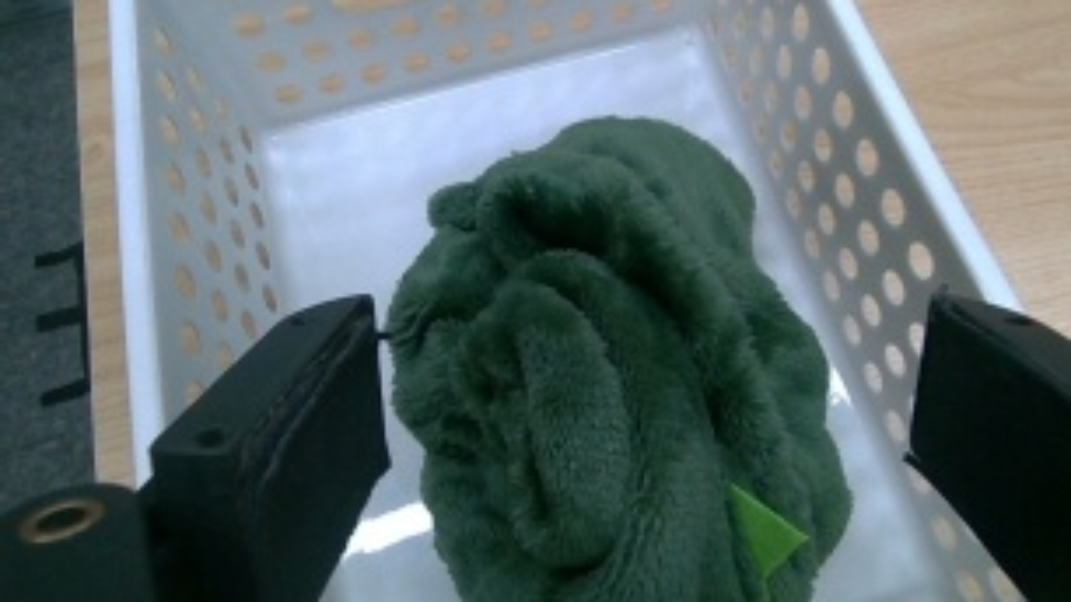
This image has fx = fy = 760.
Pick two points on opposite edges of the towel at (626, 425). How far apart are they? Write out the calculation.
Physical size ≈ 10.1 cm
Edge pixels: (421, 486), (827, 367)
Size in the image = √((827 − 421)² + (486 − 367)²) = 423 px
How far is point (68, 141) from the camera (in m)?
0.962
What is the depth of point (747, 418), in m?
0.140
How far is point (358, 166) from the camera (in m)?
0.248
